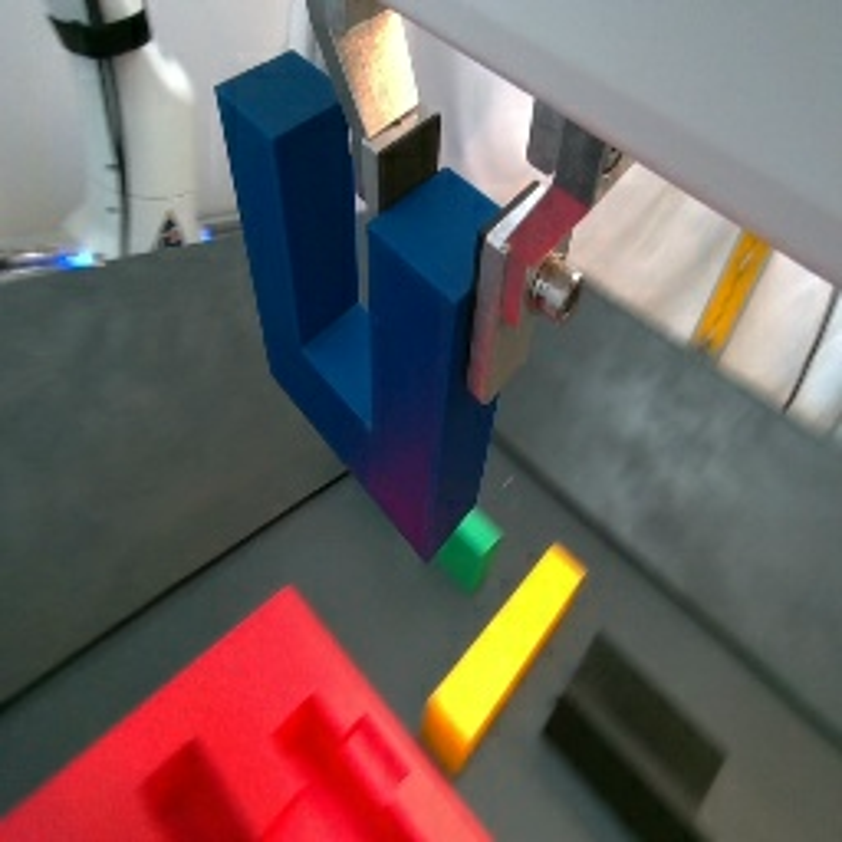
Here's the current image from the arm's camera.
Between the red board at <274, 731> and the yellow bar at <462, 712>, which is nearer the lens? the red board
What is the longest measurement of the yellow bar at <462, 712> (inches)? 8.1 inches
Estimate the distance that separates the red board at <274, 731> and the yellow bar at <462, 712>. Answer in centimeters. 13.8 centimeters
